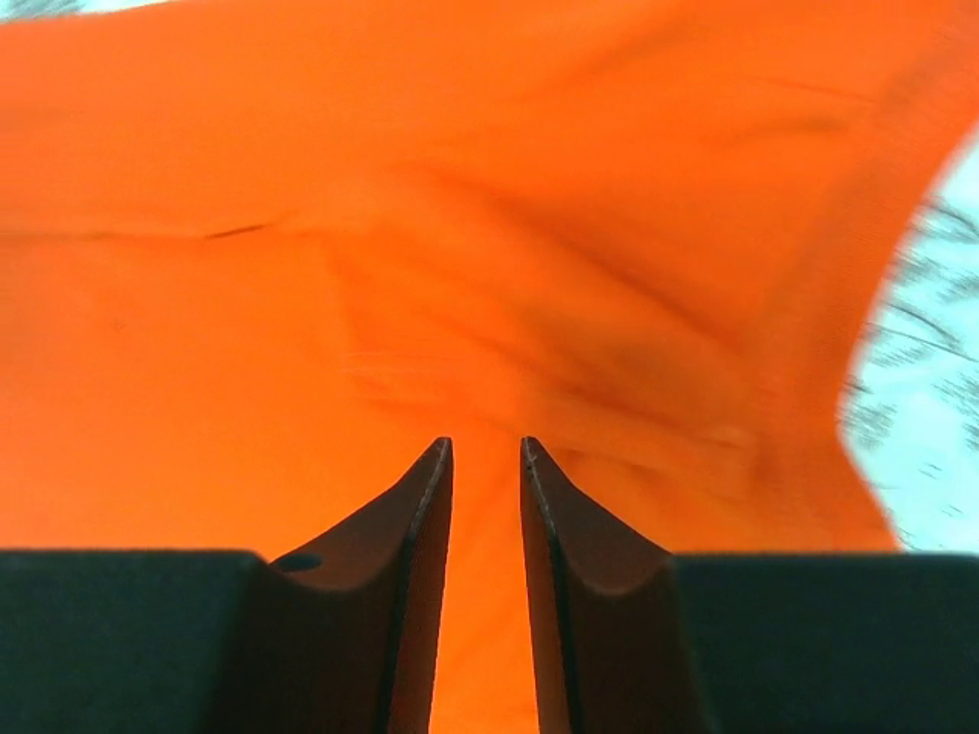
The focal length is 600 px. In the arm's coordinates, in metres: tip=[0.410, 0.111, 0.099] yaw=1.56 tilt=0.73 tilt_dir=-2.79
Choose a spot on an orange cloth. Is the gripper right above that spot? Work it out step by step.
Orange cloth: pixel (314, 236)
Spot straight below the gripper: (551, 386)
Error right in the image ≈ -0.099 m
Error up in the image ≈ 0.055 m
Image right, in the arm's axes = (cos(yaw), sin(yaw)) = (cos(1.56), sin(1.56)) = (0.011, 1.000)
Image up, in the arm's axes = (-sin(yaw), cos(yaw)) = (-1.000, 0.011)
Move = error right × image right + error up × image up = -0.099 × (0.011, 1.000) + 0.055 × (-1.000, 0.011) = (-0.056, -0.098) m
Goal = tip + move = (0.410, 0.111) + (-0.056, -0.098) = (0.354, 0.013) m
Length of the move = √((-0.056)² + (-0.098)²) = 0.113 m
Lined up (within 0.02 m)? 0.113 ≥ 0.02, so no
